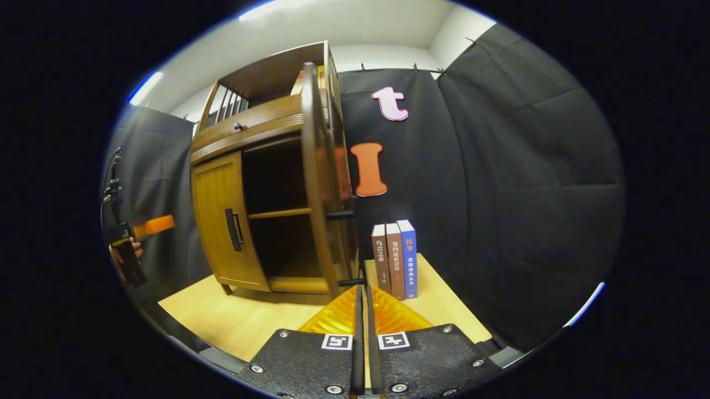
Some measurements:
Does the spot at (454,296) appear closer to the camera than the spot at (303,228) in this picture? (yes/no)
Yes
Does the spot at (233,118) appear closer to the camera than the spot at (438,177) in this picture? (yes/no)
Yes
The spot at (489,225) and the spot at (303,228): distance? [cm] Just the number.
104.6
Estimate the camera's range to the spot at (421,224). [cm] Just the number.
98.0
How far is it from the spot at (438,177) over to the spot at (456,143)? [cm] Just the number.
28.2
